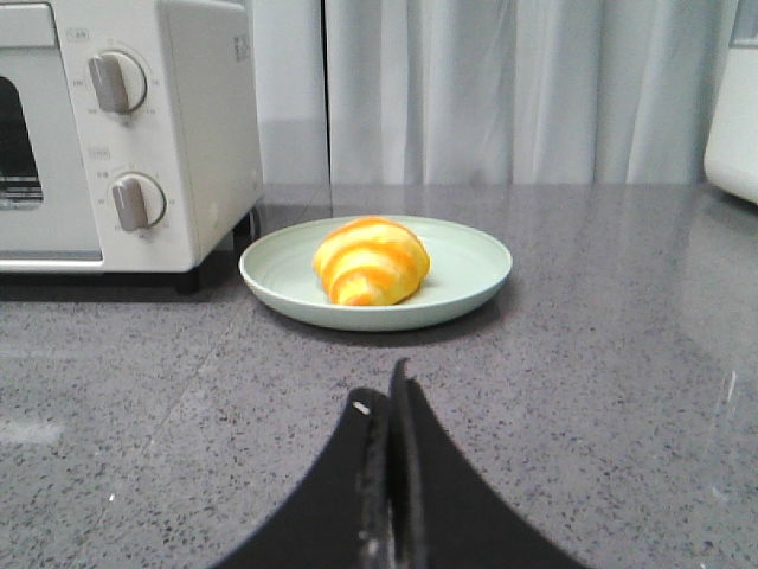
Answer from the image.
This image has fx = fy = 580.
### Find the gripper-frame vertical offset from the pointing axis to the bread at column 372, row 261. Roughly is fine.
2in down

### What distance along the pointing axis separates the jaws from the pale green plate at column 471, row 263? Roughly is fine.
around 13in

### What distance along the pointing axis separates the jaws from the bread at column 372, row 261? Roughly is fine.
around 10in

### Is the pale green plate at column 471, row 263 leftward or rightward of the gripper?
right

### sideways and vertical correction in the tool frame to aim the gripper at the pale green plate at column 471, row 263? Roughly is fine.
3in to the right, 3in down

